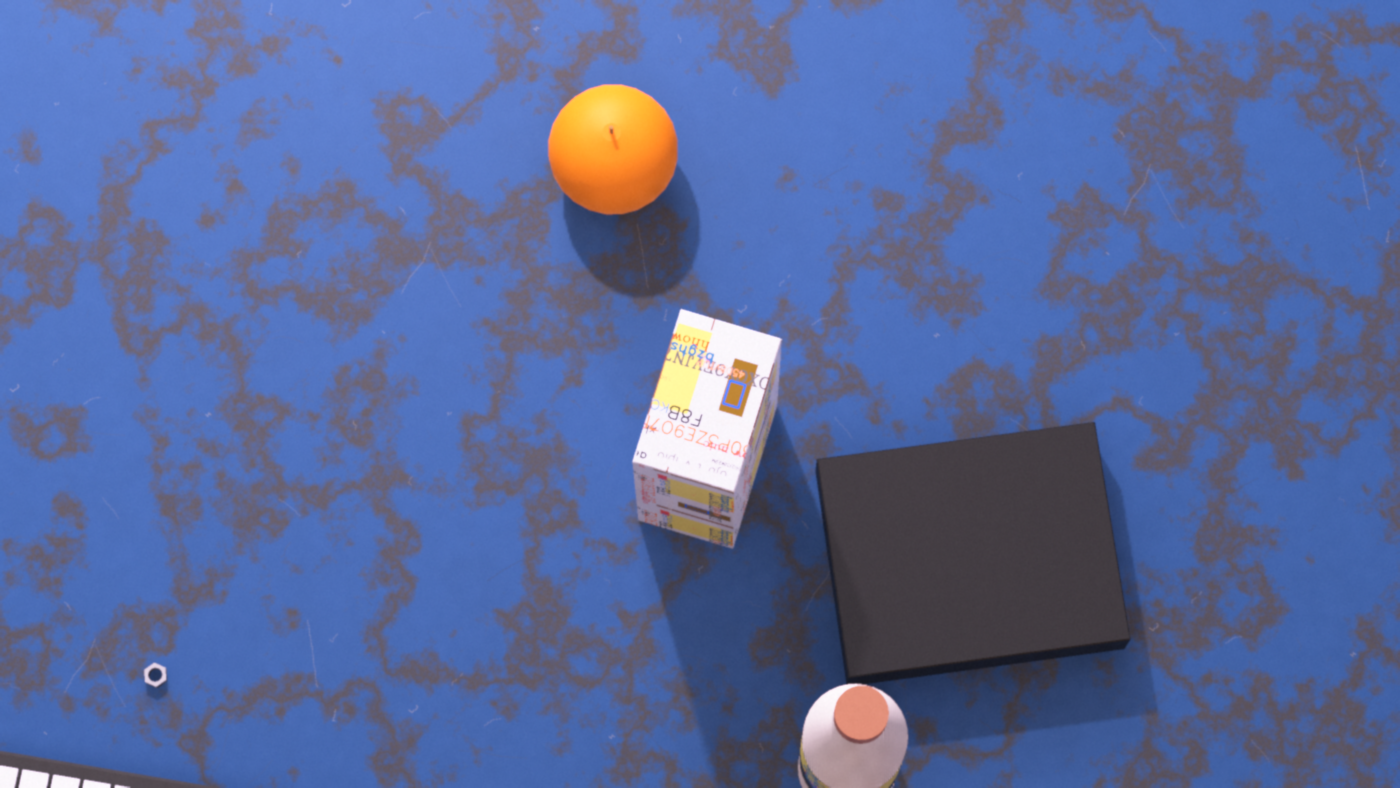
### What distance separates the nut at (150,670) from the camera?
Its depth is about 2.32 m.

### For this image, is the point at (864,642) less than 4 m away from the camera?
Yep

### The box at (971,554) — depth?
About 2.30 m from the camera.

### Along the viewing direction, how far away is the bottle at (852,740)?
Somewhere near 2.09 m.

### Range to the point at (859,706)?
Approximately 2.08 m.

### Kindly provide the distance between the point at (859,706) and the point at (608,265).
Just about 0.42 m.

### What's the straight distance from the box at (971,554) over to the nut at (150,670)?
0.51 m

### what is distance of the point at (740,493) to the camera
It's 2.24 m away.

